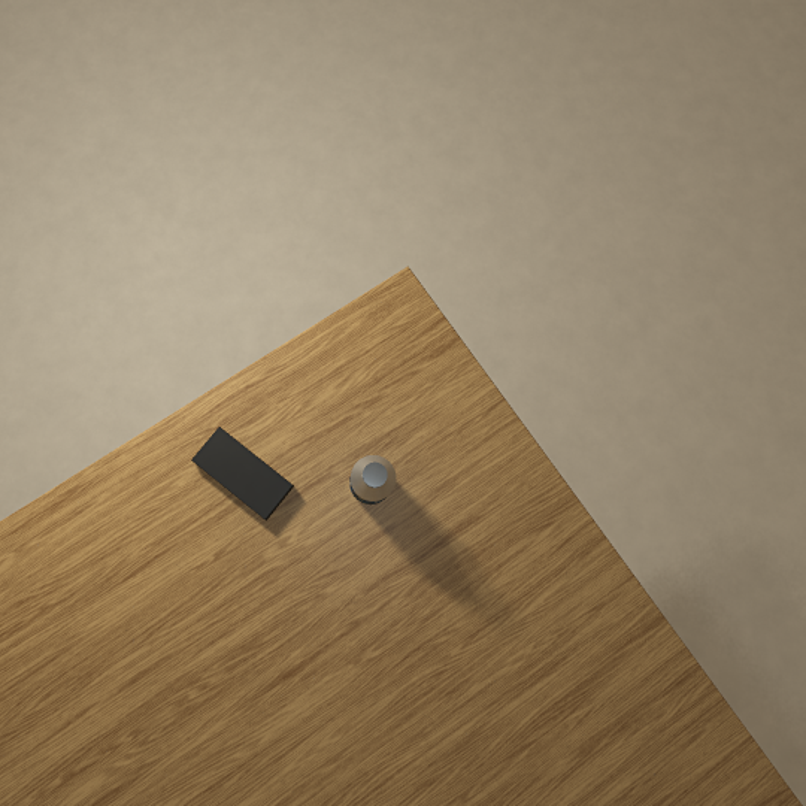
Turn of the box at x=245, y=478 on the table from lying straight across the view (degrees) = 37
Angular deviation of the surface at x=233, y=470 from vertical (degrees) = 90
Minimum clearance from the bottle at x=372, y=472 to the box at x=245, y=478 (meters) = 0.077
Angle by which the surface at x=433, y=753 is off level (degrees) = 0
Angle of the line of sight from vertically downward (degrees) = 13
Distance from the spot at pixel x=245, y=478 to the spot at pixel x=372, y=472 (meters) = 0.198
